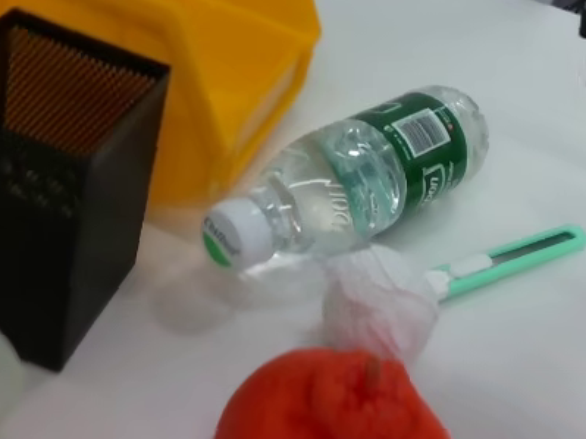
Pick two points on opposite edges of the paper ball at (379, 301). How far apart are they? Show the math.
Real size ≈ 4.8 cm
Endpoints: (326, 291), (437, 312)
Size in pixels = √((437 − 326)² + (312 − 291)²) = 113 px
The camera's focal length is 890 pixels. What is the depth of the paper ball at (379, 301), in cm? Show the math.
Depth = focal length × real size / size in pixels = 890 × 4.8 / 113 = 37.8 cm
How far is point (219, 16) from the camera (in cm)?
51.4
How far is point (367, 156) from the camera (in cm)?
43.3
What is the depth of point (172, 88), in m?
0.39
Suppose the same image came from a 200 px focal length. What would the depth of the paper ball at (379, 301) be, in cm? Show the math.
Depth = focal length × real size / size in pixels = 200 × 4.8 / 113 = 8.5 cm
